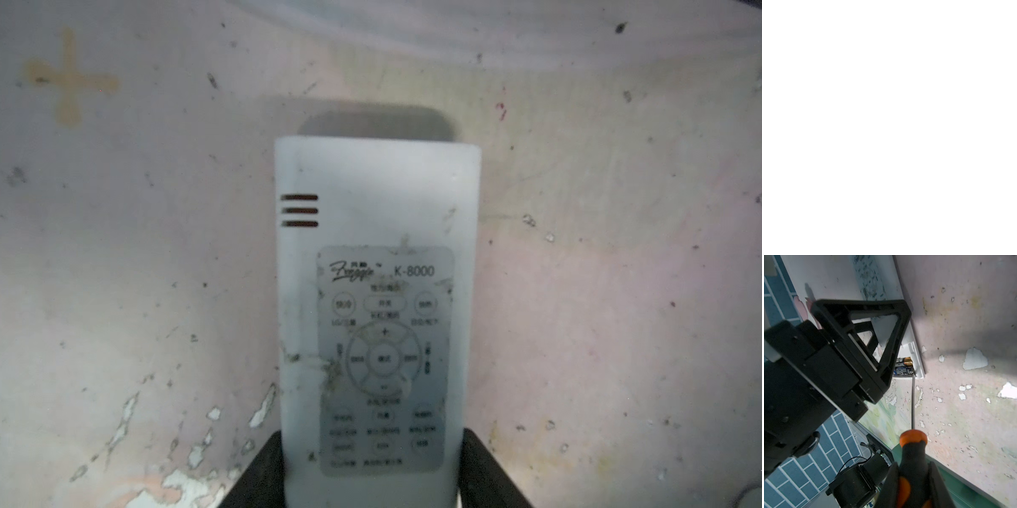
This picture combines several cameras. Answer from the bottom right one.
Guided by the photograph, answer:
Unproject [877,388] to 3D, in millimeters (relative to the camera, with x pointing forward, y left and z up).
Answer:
(106, 8, -5)

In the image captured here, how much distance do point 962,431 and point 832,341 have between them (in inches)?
5.89

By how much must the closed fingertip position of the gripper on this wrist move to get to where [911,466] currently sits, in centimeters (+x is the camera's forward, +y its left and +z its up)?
(-1.9, 0.2, 1.3)

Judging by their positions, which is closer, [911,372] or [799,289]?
[911,372]

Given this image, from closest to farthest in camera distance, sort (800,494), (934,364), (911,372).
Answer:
(934,364) → (911,372) → (800,494)

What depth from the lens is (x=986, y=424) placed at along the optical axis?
0.12 m

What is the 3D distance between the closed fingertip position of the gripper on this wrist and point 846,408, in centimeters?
5.6

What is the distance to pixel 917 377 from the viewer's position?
0.17m

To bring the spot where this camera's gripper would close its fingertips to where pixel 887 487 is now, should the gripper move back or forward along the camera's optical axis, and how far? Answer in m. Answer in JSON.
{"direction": "back", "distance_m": 0.029}

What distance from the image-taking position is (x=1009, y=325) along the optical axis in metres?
0.08

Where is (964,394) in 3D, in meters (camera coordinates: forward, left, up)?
(0.129, -0.072, -0.012)

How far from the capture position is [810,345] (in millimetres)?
87

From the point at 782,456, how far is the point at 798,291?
0.43 metres

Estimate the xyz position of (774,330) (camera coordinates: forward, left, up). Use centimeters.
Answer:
(8.3, 5.7, 2.4)

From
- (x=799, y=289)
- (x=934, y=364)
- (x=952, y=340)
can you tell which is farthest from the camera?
(x=799, y=289)

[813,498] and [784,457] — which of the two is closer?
[784,457]

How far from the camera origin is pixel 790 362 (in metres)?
0.08

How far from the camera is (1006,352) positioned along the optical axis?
0.294ft

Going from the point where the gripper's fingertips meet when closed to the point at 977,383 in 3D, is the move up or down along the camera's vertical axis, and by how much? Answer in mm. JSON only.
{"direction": "up", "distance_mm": 52}

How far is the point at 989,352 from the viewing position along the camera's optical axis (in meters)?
0.10

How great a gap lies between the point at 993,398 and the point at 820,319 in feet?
0.45

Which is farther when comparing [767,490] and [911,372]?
[767,490]

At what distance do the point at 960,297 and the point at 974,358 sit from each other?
45 mm

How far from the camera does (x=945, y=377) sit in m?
0.14

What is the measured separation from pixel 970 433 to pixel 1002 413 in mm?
44

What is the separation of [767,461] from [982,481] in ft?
0.68

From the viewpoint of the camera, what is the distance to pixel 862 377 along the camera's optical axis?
0.10 metres
